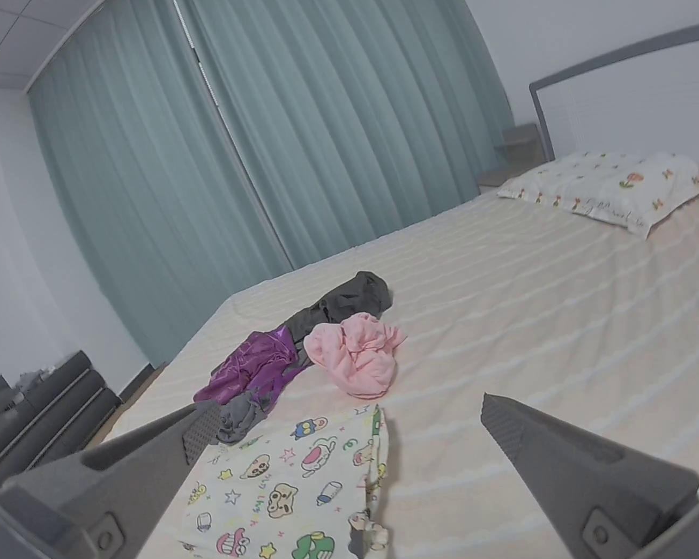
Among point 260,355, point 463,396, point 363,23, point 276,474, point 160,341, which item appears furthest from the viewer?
point 160,341

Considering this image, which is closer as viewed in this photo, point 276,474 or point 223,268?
point 276,474

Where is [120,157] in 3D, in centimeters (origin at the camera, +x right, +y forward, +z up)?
(-162.6, 150.2, 84.7)

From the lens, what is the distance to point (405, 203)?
1604 mm

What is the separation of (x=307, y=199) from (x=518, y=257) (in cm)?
124.6

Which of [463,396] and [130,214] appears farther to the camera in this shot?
[130,214]

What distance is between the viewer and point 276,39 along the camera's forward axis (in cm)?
124.1

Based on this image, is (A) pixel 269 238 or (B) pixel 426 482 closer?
(B) pixel 426 482

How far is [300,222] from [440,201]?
2.841 ft

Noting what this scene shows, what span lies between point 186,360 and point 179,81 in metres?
1.644

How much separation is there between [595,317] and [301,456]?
51.3 centimetres

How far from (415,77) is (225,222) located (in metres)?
1.446

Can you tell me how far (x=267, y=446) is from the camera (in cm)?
39.4

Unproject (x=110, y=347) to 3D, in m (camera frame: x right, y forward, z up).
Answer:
(-1.947, 1.797, -0.575)

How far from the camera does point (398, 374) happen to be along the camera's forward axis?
1.588 feet

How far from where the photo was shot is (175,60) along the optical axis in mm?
1254

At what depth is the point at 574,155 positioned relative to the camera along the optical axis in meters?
0.880

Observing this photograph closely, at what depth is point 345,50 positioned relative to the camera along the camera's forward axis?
1.273 m

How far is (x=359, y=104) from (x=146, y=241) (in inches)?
68.40

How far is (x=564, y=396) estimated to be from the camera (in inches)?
11.67

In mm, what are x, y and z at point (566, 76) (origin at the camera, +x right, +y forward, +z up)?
(920, 800, 833)

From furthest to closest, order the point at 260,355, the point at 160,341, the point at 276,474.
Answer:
the point at 160,341 → the point at 260,355 → the point at 276,474

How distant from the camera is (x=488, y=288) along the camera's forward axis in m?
0.596
